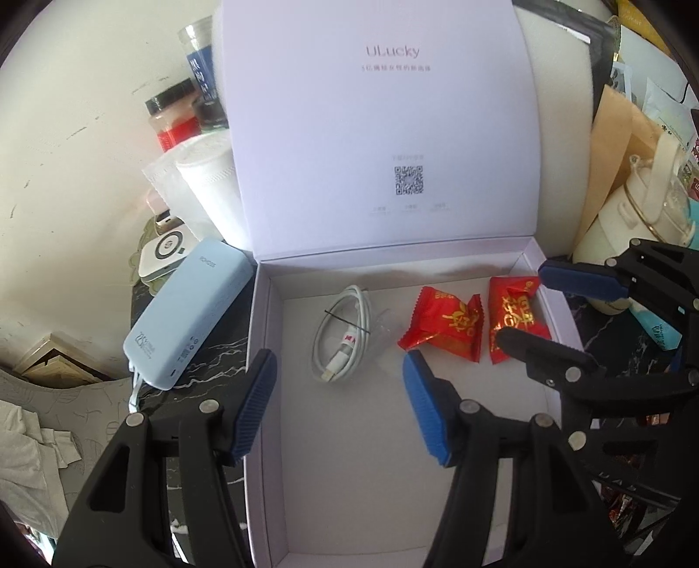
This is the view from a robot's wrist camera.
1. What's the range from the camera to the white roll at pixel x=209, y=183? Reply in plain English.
The camera is separated from the white roll at pixel x=209, y=183 by 169 mm.
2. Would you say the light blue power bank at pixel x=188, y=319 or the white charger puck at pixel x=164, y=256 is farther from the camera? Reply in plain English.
Comparing how far the light blue power bank at pixel x=188, y=319 and the white charger puck at pixel x=164, y=256 are from the camera, the farther is the white charger puck.
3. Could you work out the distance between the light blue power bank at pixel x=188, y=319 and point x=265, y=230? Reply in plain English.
The direct distance between the light blue power bank at pixel x=188, y=319 and point x=265, y=230 works out to 108 mm.
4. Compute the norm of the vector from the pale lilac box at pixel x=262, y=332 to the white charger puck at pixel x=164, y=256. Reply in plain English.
From the pale lilac box at pixel x=262, y=332 to the white charger puck at pixel x=164, y=256 it is 182 mm.
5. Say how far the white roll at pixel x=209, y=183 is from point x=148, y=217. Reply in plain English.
The Euclidean distance from the white roll at pixel x=209, y=183 to point x=148, y=217 measures 261 mm.
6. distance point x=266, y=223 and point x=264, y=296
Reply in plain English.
As the crow flies, point x=266, y=223 to point x=264, y=296 is 52 mm.
